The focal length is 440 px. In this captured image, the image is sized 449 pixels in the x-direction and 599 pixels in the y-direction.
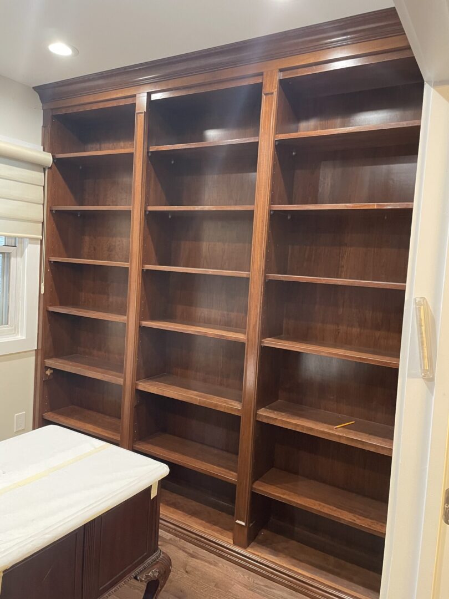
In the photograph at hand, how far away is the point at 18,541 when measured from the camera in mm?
1236

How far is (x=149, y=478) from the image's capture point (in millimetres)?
1655

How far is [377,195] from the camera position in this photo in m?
2.20

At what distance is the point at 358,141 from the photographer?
2125 millimetres

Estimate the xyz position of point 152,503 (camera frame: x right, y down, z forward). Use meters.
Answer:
(-0.28, 0.79, 1.69)

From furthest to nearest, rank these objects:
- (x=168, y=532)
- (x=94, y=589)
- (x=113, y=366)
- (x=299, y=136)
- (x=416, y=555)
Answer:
(x=113, y=366) → (x=168, y=532) → (x=299, y=136) → (x=94, y=589) → (x=416, y=555)

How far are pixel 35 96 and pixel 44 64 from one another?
0.49 metres

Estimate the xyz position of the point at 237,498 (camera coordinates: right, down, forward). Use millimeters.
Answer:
(68, 1044, 2287)

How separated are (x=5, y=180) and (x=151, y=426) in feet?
6.00

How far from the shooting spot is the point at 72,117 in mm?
3002

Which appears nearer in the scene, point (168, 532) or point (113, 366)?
point (168, 532)

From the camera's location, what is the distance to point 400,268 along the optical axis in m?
2.14

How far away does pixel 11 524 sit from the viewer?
1308 millimetres

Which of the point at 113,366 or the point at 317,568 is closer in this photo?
the point at 317,568

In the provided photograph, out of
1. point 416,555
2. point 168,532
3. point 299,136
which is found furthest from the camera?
point 168,532

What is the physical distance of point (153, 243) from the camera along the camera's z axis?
2689 millimetres

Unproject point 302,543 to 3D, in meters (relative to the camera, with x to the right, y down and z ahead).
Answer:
(0.43, 1.34, 2.40)

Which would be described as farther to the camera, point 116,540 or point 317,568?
point 317,568

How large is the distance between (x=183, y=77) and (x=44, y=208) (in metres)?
1.35

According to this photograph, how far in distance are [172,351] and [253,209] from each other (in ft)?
3.74

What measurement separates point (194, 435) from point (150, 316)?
2.68 ft

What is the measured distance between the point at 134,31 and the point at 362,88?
1146 millimetres

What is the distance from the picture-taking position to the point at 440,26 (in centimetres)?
70
